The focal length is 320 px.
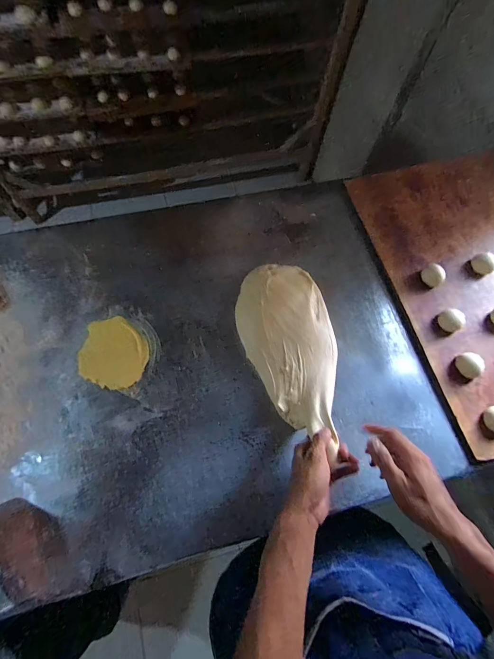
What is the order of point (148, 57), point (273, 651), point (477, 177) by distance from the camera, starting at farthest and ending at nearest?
1. point (148, 57)
2. point (477, 177)
3. point (273, 651)

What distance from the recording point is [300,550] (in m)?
0.383

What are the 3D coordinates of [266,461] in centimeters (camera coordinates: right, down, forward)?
(3.1, 21.4, 52.1)

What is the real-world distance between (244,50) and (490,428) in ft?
4.498

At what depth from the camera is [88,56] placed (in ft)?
3.768

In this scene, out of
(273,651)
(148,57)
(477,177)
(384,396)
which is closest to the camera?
(273,651)

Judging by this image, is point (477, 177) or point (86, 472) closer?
point (86, 472)

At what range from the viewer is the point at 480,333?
0.604 meters

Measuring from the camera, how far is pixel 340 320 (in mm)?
604

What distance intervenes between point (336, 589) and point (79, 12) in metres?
1.677

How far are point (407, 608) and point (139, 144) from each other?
1.719m

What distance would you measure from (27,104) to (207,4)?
0.741 m

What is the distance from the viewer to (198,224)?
672mm

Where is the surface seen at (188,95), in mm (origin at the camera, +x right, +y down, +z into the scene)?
(-231, -934, 1283)

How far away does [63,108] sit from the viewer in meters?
1.251

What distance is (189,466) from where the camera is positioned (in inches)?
20.12

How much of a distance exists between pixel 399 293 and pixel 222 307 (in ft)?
1.129

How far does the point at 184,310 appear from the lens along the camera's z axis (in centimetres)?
59.0

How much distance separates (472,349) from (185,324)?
52.6cm

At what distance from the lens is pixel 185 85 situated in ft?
4.129

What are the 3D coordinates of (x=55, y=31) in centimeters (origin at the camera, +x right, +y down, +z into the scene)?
(-63.8, -99.3, 107.1)

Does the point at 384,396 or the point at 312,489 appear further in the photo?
the point at 384,396

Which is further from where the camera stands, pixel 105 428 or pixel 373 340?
pixel 373 340
